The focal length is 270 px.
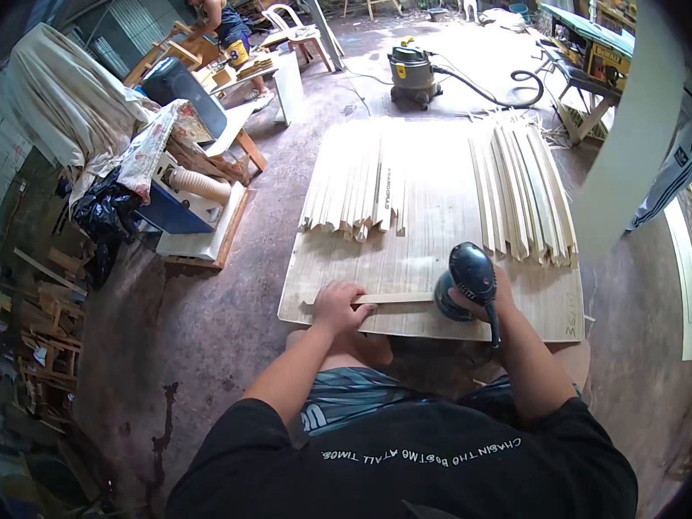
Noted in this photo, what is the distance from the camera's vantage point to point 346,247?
2.130ft

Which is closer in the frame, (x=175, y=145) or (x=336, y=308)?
(x=336, y=308)

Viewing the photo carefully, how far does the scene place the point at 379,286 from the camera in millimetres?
592

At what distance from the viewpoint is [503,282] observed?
0.406 metres

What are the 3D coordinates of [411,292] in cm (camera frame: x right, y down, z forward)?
(14.3, 7.2, 56.5)

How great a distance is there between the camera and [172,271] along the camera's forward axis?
1645mm

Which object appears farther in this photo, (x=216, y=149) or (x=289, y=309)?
(x=216, y=149)

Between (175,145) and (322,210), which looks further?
(175,145)

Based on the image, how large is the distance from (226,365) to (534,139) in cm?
160.0

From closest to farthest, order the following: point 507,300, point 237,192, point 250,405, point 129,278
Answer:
point 250,405
point 507,300
point 237,192
point 129,278

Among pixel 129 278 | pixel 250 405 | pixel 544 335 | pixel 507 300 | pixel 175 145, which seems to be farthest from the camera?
pixel 129 278

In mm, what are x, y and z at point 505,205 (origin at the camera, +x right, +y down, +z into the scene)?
(387, -134, 553)

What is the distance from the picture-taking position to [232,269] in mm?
1464

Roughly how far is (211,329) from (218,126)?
120.1 centimetres

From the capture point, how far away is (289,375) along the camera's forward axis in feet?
1.387

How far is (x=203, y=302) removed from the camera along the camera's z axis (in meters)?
1.409

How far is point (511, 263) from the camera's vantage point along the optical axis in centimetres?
51.7

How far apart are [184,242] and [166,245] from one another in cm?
25.6

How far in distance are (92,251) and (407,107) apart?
3502mm

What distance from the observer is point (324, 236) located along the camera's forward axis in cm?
68.0

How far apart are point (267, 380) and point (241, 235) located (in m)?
1.305

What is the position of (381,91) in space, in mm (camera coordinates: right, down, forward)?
(287, -1293, 1743)

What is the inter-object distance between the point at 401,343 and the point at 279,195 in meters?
1.122
